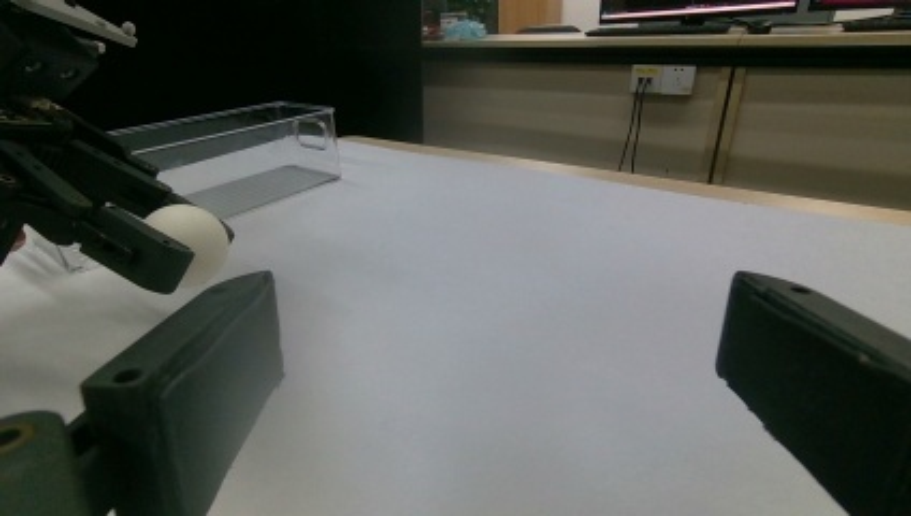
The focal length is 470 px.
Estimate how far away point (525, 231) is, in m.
0.359
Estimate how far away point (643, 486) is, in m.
0.164
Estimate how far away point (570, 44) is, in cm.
149.0
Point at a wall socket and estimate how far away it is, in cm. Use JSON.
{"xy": [671, 78], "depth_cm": 136.2}
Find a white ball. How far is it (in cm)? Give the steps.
Position in the image: (181, 220)
Edges: (174, 205), (213, 275)
Span in pixels = √((213 − 174)² + (275 − 205)²) = 80 px
Real span ≈ 3.6 cm
Depth = focal length × real span ÷ span in pixels = 470 × 3.6 ÷ 80 = 21.1 cm
